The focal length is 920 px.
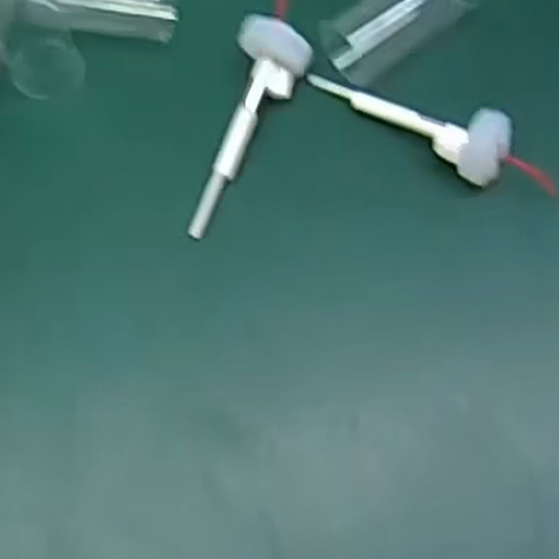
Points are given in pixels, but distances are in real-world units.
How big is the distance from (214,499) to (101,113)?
0.123 metres

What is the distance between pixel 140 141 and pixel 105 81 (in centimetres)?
2.4

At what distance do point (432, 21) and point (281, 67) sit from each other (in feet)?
0.172

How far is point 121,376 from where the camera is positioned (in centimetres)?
26.0

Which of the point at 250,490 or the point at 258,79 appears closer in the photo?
the point at 250,490

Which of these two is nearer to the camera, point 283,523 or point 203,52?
point 283,523

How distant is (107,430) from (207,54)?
12.0 cm

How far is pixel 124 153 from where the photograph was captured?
11.25 inches

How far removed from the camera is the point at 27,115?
11.46 inches

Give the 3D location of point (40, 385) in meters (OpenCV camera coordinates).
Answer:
(-0.064, 0.029, 0.259)

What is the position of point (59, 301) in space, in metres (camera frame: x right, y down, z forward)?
(-0.061, 0.006, 0.266)

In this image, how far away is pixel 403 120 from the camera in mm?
273

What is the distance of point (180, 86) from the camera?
29.1cm

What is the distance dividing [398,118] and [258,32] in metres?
0.049

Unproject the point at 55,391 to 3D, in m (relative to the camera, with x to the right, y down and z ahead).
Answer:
(-0.060, 0.030, 0.259)

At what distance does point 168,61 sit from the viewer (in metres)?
0.294

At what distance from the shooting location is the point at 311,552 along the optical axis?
9.58 inches

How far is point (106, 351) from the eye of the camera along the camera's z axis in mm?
262

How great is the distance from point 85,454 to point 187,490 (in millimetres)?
29

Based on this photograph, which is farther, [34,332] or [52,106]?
[52,106]

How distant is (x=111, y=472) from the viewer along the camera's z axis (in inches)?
10.01
